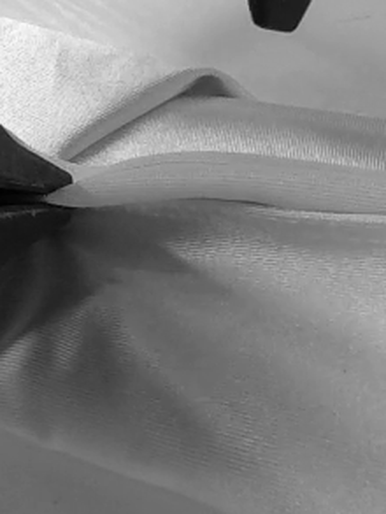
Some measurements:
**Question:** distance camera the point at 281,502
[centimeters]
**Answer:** 11.2 cm

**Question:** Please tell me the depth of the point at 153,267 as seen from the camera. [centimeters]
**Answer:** 13.4 cm

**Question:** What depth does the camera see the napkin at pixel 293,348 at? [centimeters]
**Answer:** 12.4 cm

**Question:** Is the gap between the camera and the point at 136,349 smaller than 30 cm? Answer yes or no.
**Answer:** yes

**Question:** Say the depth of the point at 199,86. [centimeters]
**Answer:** 15.7 cm

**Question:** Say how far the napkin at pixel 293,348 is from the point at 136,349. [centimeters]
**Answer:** 2.8 cm

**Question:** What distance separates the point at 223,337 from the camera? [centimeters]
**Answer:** 12.6 cm

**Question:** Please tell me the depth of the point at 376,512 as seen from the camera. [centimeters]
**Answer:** 11.0 cm

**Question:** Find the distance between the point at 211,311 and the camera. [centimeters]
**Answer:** 12.9 cm

